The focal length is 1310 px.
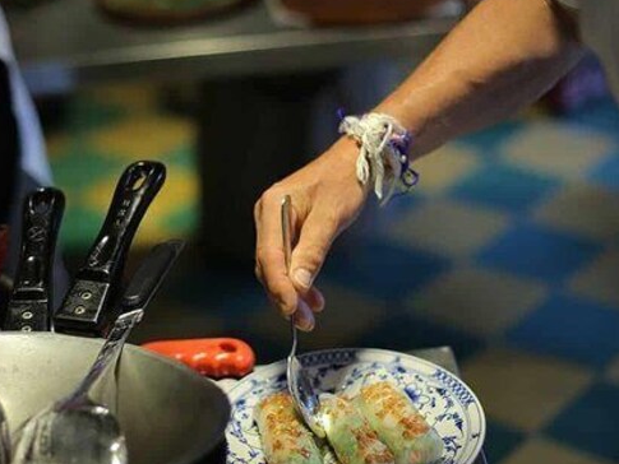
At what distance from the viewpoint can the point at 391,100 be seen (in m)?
1.24

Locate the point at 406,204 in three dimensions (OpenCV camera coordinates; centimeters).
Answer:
(22, -6, 297)

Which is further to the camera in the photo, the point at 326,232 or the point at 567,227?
the point at 567,227

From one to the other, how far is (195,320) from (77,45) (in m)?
0.66

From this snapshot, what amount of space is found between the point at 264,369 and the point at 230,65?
107 centimetres

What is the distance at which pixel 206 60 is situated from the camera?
83.9 inches

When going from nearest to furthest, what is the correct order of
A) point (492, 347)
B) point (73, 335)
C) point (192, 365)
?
point (73, 335) < point (192, 365) < point (492, 347)

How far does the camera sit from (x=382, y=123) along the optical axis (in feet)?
3.94

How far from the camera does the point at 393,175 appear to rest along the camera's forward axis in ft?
3.94

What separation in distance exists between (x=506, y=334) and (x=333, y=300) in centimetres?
35

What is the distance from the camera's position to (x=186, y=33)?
2168mm

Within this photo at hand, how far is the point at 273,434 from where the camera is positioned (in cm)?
105

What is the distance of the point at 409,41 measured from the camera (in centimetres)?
213

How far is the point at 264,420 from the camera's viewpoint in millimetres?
1071

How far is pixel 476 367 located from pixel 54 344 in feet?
5.11

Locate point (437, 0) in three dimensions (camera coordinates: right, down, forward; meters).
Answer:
(0.21, -0.38, 2.16)

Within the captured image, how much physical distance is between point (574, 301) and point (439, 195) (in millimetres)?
523

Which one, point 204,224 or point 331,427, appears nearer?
point 331,427

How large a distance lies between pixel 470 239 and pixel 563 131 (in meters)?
0.56

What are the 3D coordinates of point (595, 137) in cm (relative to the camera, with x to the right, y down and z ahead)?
(69, -23, 320)

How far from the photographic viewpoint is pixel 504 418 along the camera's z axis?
7.39ft

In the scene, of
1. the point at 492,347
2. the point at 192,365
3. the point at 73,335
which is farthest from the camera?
the point at 492,347
